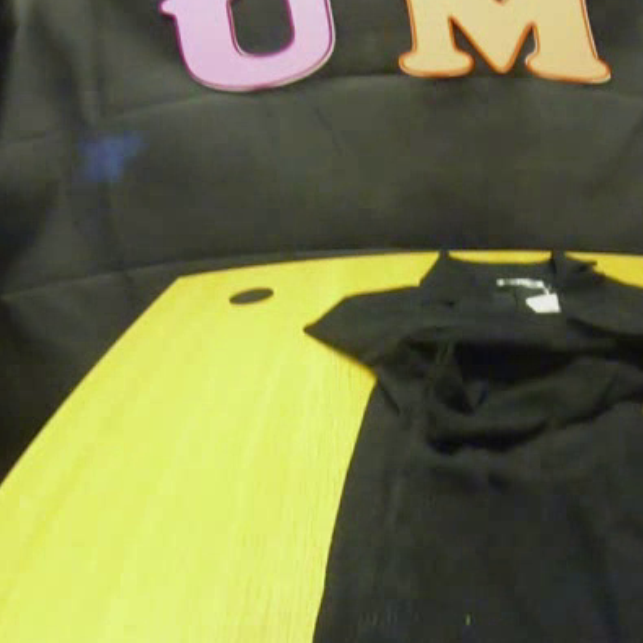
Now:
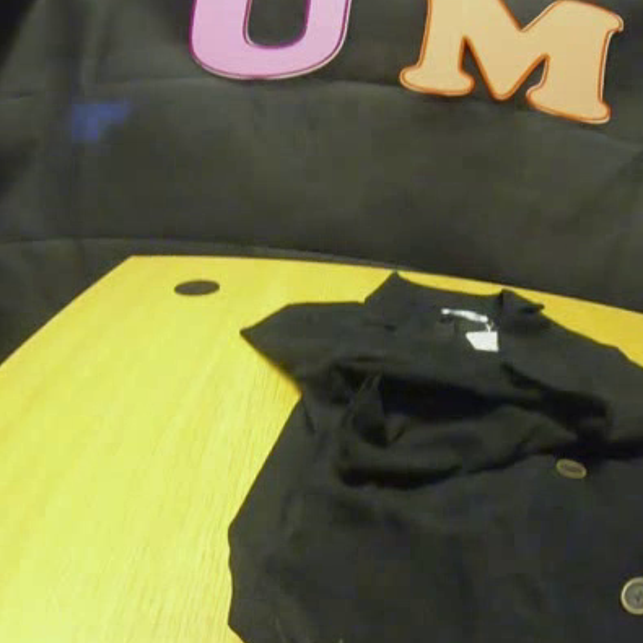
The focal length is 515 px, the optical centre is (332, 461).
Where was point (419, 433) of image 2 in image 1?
[502, 396]
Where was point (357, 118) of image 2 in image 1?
[368, 111]
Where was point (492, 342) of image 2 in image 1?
[553, 304]
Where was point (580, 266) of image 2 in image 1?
[621, 223]
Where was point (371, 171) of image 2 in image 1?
[396, 160]
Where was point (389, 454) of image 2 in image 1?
[477, 419]
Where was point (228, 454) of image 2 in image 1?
[316, 445]
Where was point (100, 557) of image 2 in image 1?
[201, 559]
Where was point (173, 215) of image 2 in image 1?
[211, 233]
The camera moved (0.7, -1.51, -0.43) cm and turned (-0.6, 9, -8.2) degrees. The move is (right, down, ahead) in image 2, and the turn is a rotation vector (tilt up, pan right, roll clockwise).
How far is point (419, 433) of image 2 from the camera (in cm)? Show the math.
Match in image 1: (502, 396)
Lens distortion: too large to triangulate
Depth ~ 32.3 cm
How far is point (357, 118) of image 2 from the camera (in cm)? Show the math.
Match in image 1: (368, 111)
Lens distortion: too large to triangulate
Depth ~ 61.8 cm
